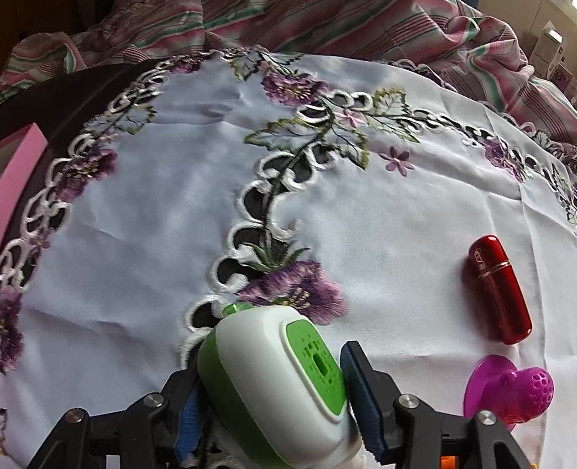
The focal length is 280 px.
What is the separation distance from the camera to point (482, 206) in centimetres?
19.2

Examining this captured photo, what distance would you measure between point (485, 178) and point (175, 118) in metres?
0.277

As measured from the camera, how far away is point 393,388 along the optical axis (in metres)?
0.078

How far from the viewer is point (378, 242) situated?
0.539 feet

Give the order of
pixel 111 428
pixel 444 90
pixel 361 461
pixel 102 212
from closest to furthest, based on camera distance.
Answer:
pixel 111 428, pixel 361 461, pixel 102 212, pixel 444 90

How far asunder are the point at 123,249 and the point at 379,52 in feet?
1.343

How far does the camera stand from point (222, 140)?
0.199 meters

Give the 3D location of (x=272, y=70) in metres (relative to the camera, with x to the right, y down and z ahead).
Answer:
(-0.015, -0.175, 0.260)

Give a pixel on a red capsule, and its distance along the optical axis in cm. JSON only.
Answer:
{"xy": [501, 287], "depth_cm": 13.5}

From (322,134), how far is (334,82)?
93mm

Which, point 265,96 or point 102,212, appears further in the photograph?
point 265,96

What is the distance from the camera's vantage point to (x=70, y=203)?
0.161m

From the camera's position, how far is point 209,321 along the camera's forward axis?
0.130 m

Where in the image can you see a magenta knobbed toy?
(514, 392)

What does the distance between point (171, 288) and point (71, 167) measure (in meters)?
0.155

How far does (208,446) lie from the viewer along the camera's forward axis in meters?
0.097

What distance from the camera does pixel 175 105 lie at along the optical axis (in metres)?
0.224

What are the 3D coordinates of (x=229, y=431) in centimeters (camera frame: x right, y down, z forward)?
(-2.0, 6.5, 7.5)

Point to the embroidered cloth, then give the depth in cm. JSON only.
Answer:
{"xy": [177, 190], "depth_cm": 17.2}

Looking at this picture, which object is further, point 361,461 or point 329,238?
point 329,238
